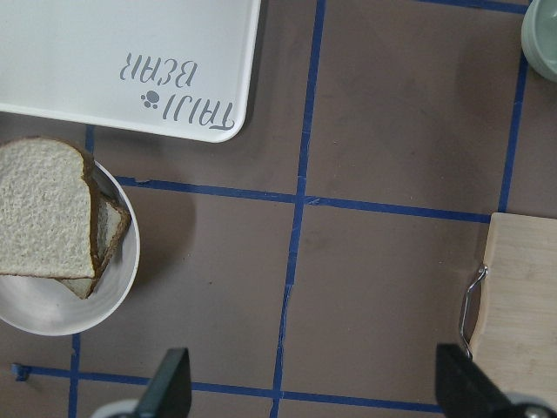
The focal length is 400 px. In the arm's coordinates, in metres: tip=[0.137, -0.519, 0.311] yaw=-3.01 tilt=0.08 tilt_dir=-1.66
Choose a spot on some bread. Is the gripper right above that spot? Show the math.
Bread: pixel (49, 191)
Going straight down, the gripper lands at: (287, 248)
Gap right in the picture ~ -0.224 m
Gap up in the picture ~ 0.072 m
Picture right, in the arm's axes = (cos(yaw), sin(yaw)) = (cos(-3.01), sin(-3.01)) = (-0.991, -0.131)
Picture up, in the arm's axes = (-sin(yaw), cos(yaw)) = (0.131, -0.991)
Move = gap right * picture right + gap up * picture up = -0.224 * (-0.991, -0.131) + 0.072 * (0.131, -0.991) = (0.231, -0.042) m
Goal = tip + move = (0.137, -0.519) + (0.231, -0.042) = (0.368, -0.561) m
Distance to move = sqrt(0.231**2 + (-0.042)**2) = 0.235 m
Lined up (within 0.02 m)? 0.235 >= 0.02, so no
